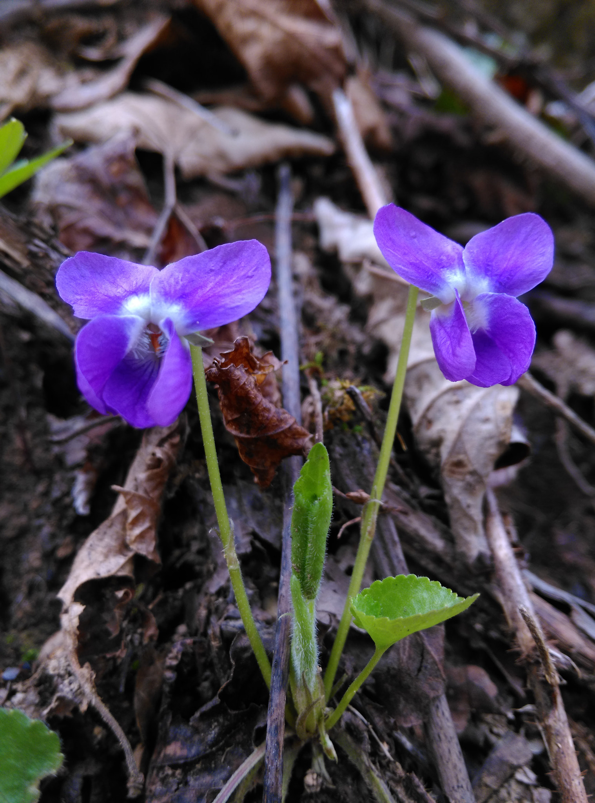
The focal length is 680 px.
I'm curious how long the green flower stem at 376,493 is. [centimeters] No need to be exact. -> 4 cm, roughly.
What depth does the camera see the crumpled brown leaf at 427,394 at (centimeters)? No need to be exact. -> Looks like 9 cm.
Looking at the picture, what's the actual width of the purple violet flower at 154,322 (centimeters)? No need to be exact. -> Just about 2 cm.
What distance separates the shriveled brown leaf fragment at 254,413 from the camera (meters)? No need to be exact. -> Around 0.07 m.
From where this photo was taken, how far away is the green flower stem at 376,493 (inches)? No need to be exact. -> Estimated at 3 in.
